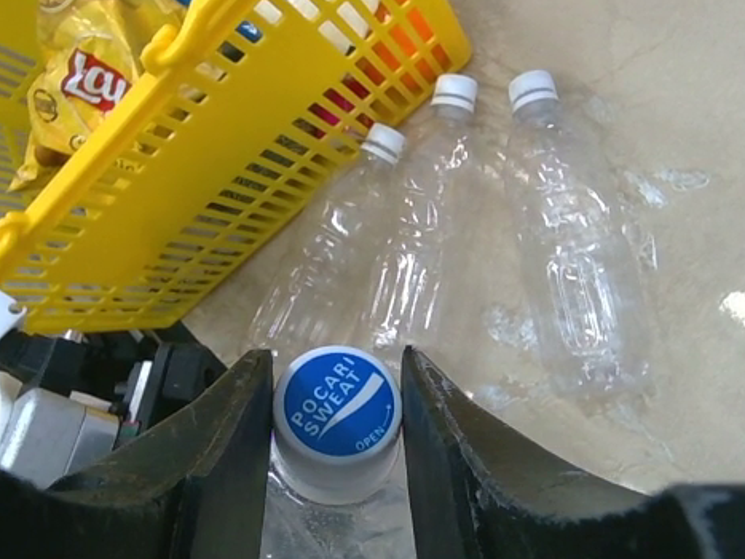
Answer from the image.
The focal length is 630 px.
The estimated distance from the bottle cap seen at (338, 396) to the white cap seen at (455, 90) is 35.6 centimeters.
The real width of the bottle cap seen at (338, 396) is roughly 2.6 centimeters.
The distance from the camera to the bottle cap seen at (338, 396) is 13.4 centimeters.
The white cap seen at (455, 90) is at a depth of 44.2 centimeters.
